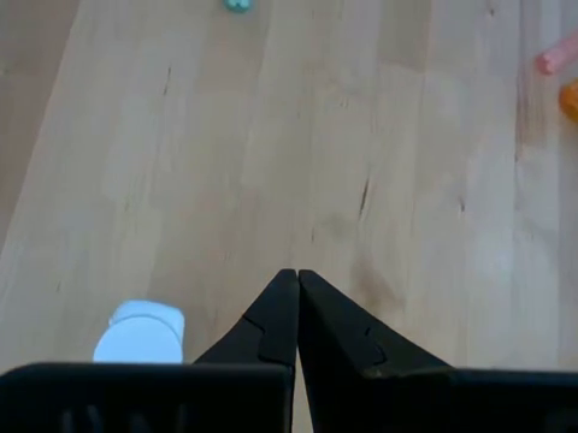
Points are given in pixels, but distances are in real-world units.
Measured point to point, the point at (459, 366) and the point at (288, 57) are 27.7cm apart.
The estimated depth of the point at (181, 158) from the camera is 27.6cm.
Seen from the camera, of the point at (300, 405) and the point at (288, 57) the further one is the point at (288, 57).
